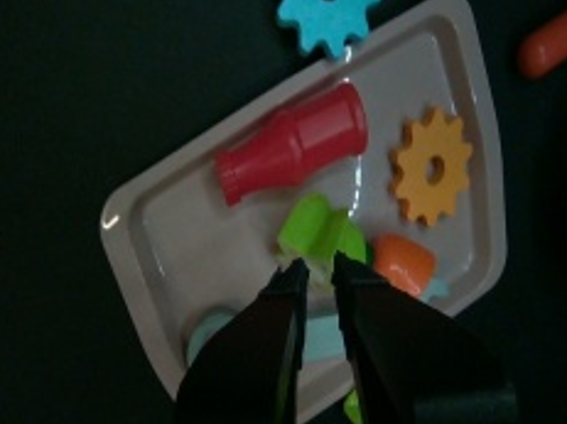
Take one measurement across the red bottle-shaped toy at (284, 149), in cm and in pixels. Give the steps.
True size: about 7.4 cm
Endpoints: (221, 178), (362, 114)
Apparent size = sqrt((362 - 221)^2 + (178 - 114)^2) = 155 px
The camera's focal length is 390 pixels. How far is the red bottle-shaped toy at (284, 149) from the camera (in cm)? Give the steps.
Depth = focal length * true size / apparent size = 390 * 7.4 / 155 = 18.6 cm
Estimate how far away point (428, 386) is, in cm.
7.3
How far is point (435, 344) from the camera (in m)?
0.084
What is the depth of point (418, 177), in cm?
23.0
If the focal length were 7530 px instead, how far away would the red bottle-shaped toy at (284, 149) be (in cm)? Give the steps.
Depth = focal length * true size / apparent size = 7530 * 7.4 / 155 = 359.5 cm
